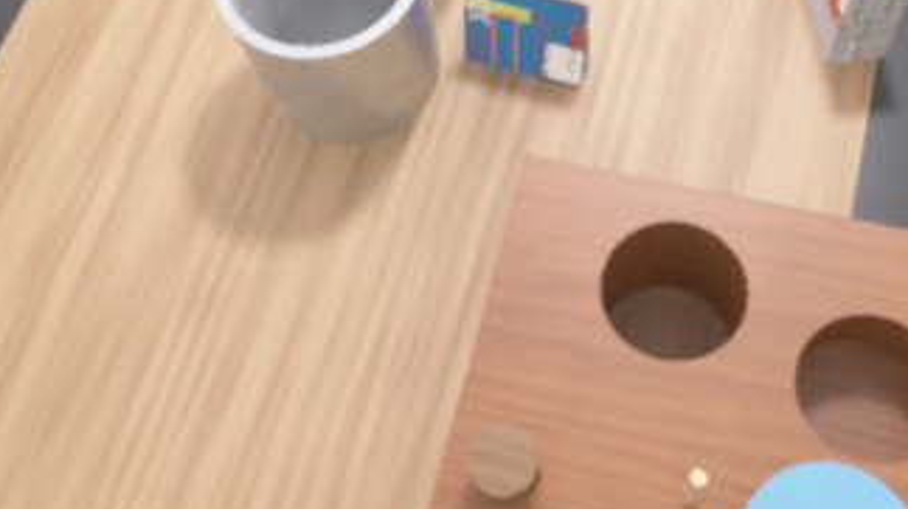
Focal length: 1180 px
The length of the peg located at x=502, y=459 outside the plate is 19 mm.
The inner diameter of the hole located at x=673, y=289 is 52 mm.
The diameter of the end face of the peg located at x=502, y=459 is 23 mm.
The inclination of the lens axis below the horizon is 68 deg.
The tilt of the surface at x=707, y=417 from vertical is 90 deg.
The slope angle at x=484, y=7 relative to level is 75 deg.
